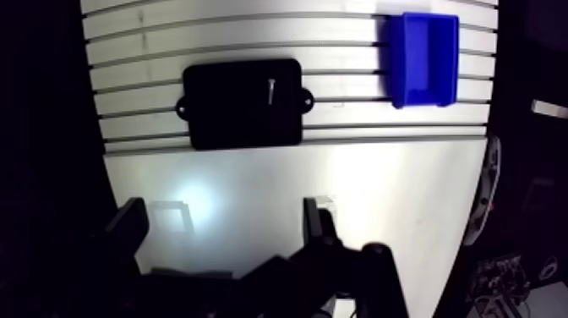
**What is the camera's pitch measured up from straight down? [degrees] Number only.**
22

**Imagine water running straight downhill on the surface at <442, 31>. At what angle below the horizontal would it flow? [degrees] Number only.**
85

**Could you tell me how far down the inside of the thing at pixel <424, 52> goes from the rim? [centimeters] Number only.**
7.3

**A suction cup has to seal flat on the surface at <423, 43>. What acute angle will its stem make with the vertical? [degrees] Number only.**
2

